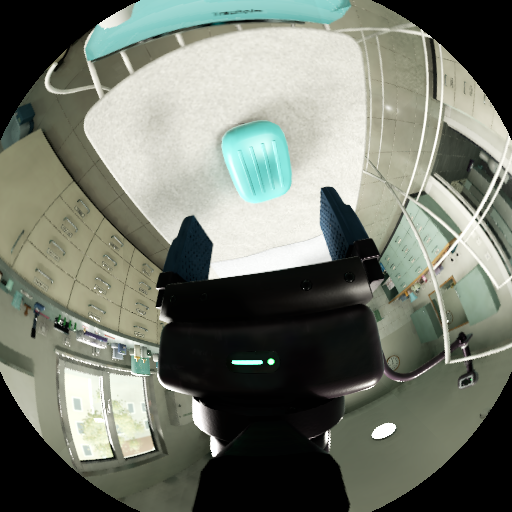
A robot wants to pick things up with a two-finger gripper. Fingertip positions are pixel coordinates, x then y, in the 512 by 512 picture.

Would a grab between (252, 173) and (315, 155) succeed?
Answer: No

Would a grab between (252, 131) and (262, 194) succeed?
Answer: No

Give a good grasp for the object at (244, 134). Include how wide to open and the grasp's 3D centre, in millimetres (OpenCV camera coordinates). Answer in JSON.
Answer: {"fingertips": [[220, 171], [290, 149]], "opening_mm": 90, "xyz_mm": [0, -117, 182]}

